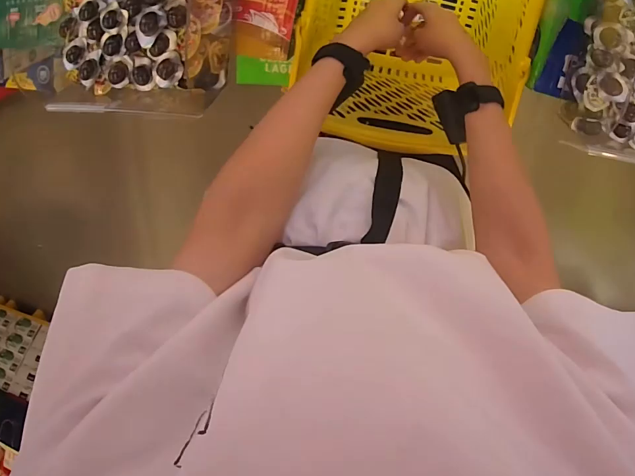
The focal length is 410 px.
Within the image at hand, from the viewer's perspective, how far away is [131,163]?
1.739m

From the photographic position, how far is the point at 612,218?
5.866 feet

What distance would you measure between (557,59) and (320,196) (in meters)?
0.341

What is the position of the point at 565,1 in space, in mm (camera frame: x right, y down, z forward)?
(287, -292, 362)

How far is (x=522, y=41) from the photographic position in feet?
1.431

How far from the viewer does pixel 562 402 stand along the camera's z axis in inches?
7.51

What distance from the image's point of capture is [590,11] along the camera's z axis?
1.122 ft

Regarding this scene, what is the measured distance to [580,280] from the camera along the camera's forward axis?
200.6 cm

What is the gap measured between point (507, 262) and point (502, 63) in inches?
12.11

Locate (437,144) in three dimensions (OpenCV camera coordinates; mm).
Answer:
(165, -132, 538)

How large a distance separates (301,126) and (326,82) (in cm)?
6.0

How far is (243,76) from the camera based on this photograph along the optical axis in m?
1.074

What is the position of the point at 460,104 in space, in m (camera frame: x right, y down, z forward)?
(0.163, -0.157, 0.433)

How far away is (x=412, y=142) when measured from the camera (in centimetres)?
53.2

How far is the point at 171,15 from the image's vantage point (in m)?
0.371
